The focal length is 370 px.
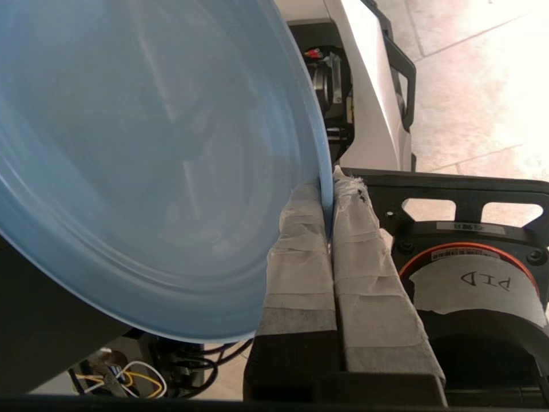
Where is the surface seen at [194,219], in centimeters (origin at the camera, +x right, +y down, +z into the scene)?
(-4.2, 0.7, 19.7)

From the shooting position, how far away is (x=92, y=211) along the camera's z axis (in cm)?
21.6

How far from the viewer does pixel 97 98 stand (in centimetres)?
18.5

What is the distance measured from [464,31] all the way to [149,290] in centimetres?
100.3

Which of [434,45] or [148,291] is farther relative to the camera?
[434,45]

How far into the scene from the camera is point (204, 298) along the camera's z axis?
0.647ft

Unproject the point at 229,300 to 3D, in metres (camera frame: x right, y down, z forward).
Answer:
(-0.023, 0.048, 0.189)

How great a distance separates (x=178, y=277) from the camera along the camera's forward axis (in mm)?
207

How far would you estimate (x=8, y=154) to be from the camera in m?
0.196

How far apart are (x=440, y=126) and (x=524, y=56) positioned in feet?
0.846

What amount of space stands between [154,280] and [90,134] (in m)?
0.085

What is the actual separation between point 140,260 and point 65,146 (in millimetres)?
72

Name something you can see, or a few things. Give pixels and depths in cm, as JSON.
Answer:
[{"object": "plate", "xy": [117, 165], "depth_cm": 20.3}]

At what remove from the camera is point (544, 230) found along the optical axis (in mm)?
235

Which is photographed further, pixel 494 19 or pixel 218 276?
pixel 494 19

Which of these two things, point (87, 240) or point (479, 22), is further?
point (479, 22)

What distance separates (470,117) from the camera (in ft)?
3.278

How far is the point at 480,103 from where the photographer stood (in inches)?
38.30
